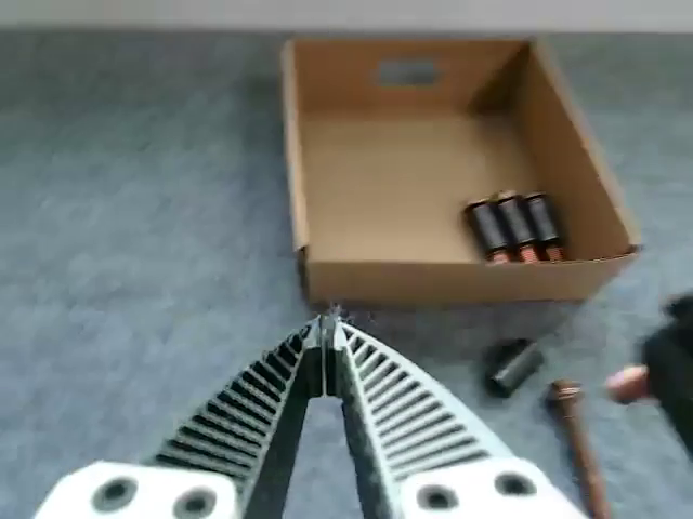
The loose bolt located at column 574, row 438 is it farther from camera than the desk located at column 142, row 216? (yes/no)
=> No
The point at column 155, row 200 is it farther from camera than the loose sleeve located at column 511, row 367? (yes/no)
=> Yes
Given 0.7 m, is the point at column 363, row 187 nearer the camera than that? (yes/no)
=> Yes
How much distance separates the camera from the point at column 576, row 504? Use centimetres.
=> The camera is 24.6 cm from the point at column 576, row 504.
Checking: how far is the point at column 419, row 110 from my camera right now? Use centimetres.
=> 38.5 cm.
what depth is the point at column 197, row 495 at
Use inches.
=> Depth: 2.8 in.
